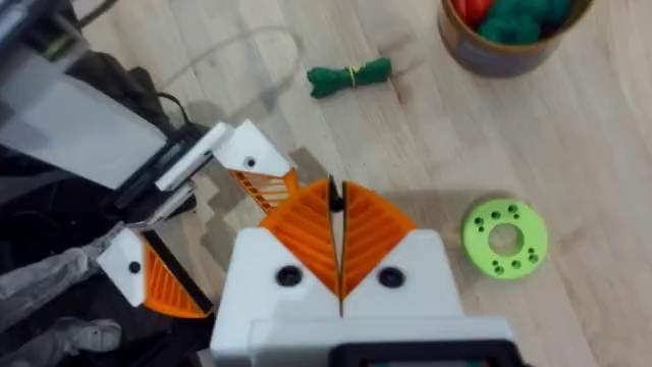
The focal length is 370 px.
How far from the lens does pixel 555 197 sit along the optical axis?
424 millimetres

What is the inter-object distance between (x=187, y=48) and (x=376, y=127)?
27.2cm

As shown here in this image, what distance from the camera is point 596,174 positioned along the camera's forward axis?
1.375ft

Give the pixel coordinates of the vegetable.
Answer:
(347, 74)

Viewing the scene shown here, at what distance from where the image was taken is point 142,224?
12.67 inches

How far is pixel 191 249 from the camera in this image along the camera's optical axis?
485mm

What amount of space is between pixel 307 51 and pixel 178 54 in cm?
17.4

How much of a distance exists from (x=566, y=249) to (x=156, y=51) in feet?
1.859

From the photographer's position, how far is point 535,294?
425 mm

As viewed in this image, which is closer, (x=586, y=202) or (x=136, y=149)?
(x=136, y=149)

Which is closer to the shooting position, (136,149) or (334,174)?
(136,149)

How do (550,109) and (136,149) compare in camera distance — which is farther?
(550,109)

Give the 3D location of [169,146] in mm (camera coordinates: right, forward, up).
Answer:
(-123, 285, 24)

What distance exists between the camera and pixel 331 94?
0.464m

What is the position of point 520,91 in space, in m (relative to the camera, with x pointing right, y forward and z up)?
(0.220, 0.433, 0.101)

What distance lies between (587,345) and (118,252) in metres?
0.490

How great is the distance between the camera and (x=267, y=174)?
0.958 ft

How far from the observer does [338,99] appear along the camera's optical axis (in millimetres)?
463

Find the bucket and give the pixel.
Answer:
(503, 36)
